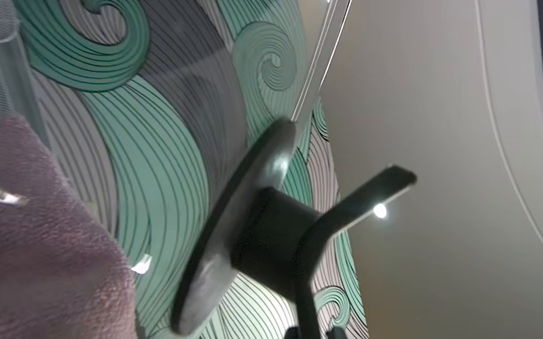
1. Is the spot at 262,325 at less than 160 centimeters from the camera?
Yep
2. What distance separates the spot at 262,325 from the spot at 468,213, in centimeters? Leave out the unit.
115.5
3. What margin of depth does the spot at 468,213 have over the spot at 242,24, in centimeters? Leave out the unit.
81.1
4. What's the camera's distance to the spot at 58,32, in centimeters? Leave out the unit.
53.3
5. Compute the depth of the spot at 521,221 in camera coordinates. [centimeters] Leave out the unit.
122.1
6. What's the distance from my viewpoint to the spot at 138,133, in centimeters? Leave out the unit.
59.0
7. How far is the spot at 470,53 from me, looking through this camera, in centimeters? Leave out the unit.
120.0
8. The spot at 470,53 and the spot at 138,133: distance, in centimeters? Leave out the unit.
127.1
